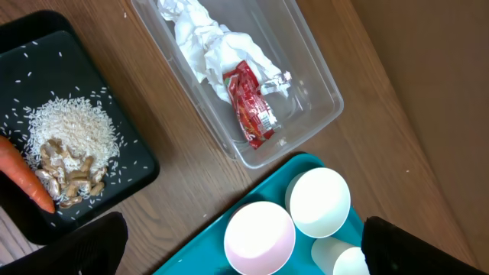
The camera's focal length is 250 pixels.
Measured at the fingertips, my distance to the black tray at (65,73) is three hundred ninety-two millimetres.
The carrot at (14,167) is located three hundred eighty-two millimetres from the end effector's fingertips.
Before approaching the teal serving tray at (199,259), the arm must first move seventy-five millimetres to the left and two hundred eighty-nine millimetres down.
In the pointing direction, the distance still to close between the jaws and the red wrapper at (257,118) is three hundred thirteen millimetres.
